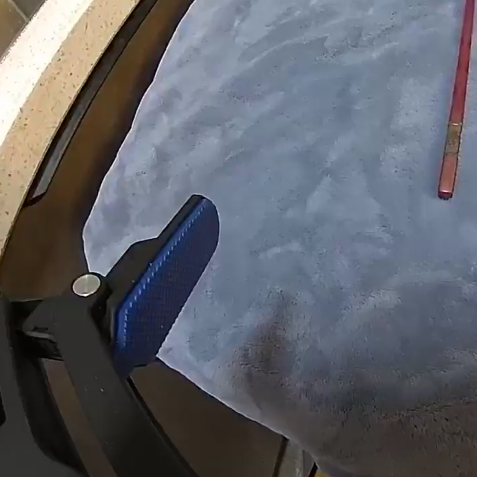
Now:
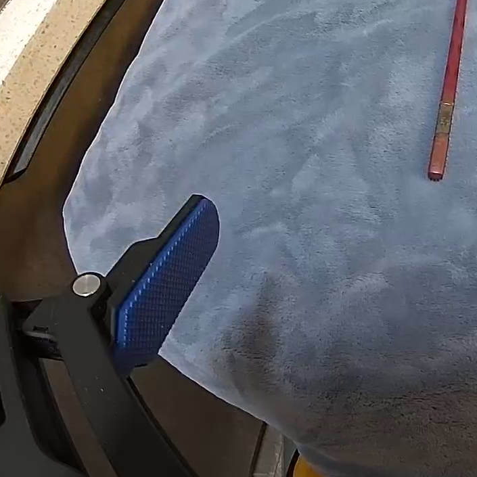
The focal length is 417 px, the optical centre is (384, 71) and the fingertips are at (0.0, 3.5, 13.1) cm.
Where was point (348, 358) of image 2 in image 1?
[362, 372]
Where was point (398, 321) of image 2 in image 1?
[410, 336]
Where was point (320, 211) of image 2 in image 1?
[333, 231]
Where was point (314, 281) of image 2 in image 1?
[329, 298]
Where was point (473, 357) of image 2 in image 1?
out of view
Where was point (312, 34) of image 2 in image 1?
[323, 58]
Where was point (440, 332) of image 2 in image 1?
[452, 346]
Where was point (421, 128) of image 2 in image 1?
[431, 148]
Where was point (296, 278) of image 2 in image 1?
[311, 296]
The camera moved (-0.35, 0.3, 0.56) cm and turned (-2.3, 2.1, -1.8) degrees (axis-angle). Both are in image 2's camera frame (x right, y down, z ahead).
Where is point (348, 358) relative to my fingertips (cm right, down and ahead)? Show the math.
Match in image 1: (362, 372)
Lens distortion: too large to triangulate
Depth by eye: about 14.4 cm
Right of the camera: about -1.5 cm
Down from the camera: about 12.0 cm
Offset = (right, down, depth) - fingertips = (-1.5, 12.0, 14.4) - (0.0, 3.5, 13.1) = (-1.5, 8.5, 1.3) cm
Would closing now pinch that exact spot? no
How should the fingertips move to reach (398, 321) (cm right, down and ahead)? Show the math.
Match in image 1: (410, 336)
Lens distortion: too large to triangulate
Depth by eye: about 15.3 cm
Right of the camera: about 0.6 cm
Down from the camera: about 10.6 cm
Offset = (right, down, depth) - fingertips = (0.6, 10.6, 15.3) - (0.0, 3.5, 13.1) = (0.6, 7.1, 2.2) cm
Would closing now pinch that exact spot? no
